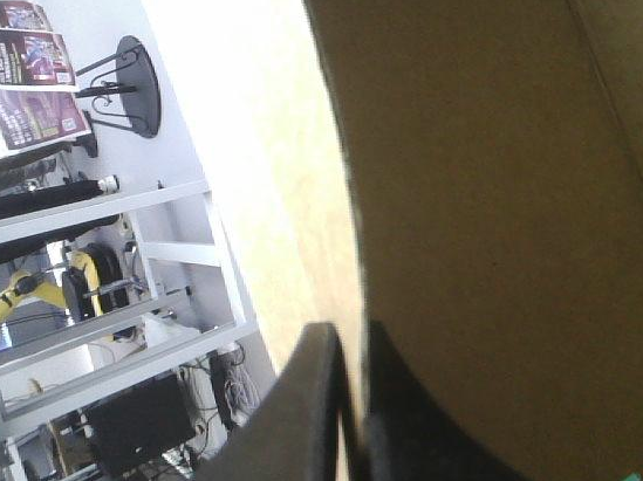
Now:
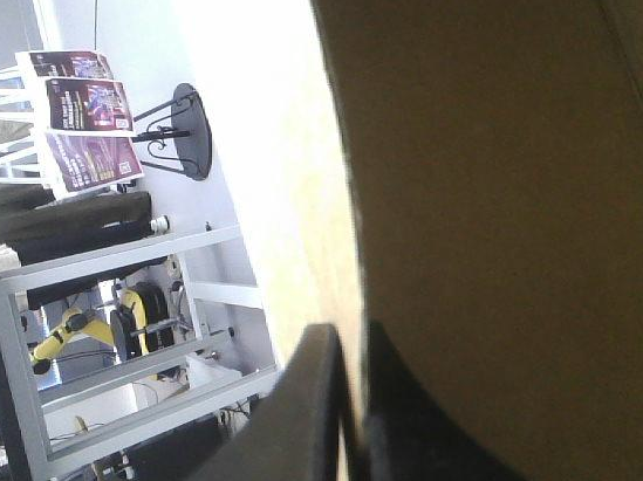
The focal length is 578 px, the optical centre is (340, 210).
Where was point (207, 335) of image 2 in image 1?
[163, 294]
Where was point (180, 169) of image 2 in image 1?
[128, 126]
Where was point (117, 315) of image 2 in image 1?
[68, 277]
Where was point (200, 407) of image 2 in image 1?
[159, 364]
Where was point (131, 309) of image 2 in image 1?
[83, 271]
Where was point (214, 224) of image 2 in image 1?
[166, 182]
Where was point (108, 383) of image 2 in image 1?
[62, 344]
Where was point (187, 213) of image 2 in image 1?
[138, 172]
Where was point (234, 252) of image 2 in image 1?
[188, 209]
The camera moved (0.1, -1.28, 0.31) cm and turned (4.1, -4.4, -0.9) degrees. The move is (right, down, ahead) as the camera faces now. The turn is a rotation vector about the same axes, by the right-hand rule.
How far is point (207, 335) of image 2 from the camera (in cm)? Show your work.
Same point in image 1: (163, 294)
Lens distortion: small
Without the rotation = (163, 294) rotated by (-4.1, 4.4, 0.9) degrees = (207, 332)
Shift in y = 332 - 335 = -3 px, too small to triangulate
Depth ~ 314.1 cm
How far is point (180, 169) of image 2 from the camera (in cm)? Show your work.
Same point in image 1: (128, 126)
Lens distortion: small
Without the rotation = (128, 126) rotated by (-4.1, 4.4, 0.9) degrees = (179, 167)
Shift in y = 167 - 169 = -2 px, too small to triangulate
Depth ~ 314.4 cm
